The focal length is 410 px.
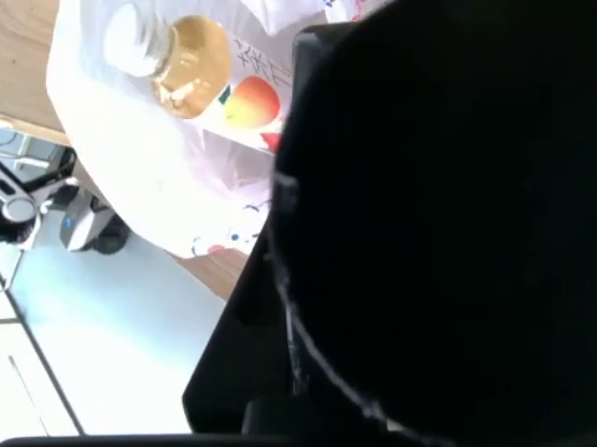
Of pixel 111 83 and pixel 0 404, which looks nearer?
pixel 111 83

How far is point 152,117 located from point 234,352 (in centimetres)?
32.5

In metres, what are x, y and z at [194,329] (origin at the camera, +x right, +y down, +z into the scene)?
(-0.366, 0.379, 1.489)

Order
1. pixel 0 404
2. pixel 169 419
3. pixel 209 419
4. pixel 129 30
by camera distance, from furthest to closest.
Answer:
pixel 0 404 → pixel 169 419 → pixel 129 30 → pixel 209 419

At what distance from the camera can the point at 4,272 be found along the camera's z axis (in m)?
2.675

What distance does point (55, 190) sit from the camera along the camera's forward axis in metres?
1.831

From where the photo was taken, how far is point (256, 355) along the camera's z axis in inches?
4.00

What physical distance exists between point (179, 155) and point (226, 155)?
5.5 cm

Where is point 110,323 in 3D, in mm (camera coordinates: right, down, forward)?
(-821, 440, 1857)

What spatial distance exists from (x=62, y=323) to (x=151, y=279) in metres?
0.775

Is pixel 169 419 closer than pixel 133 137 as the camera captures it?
No

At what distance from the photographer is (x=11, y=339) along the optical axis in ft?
7.614

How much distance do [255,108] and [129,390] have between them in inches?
66.61

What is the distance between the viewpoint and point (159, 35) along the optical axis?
0.798 feet

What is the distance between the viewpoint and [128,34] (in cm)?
24.4

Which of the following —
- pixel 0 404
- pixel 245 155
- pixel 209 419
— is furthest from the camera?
pixel 0 404

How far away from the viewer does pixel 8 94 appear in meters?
0.640

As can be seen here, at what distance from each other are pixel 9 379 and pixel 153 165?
234.5 centimetres

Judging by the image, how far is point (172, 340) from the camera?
5.108 feet

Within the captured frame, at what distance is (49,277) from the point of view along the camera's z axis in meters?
2.363

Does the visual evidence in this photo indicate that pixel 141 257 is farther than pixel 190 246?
Yes

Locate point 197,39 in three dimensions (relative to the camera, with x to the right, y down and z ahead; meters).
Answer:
(-0.062, -0.115, 0.257)

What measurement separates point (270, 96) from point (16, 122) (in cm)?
56.1
